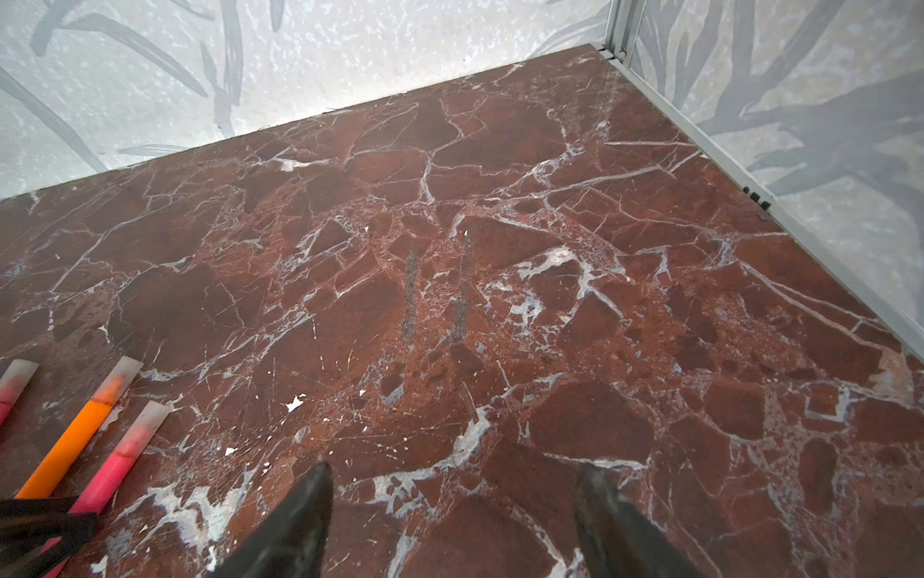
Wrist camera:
Operator: If the robot kept only the left half of the image, would the pale pinkish pen cap located at (117, 382) still be visible?
Robot: yes
Operator: Would pushing the pale pinkish pen cap located at (117, 382) toward the gripper mean moving it leftward in the camera's view?
Robot: no
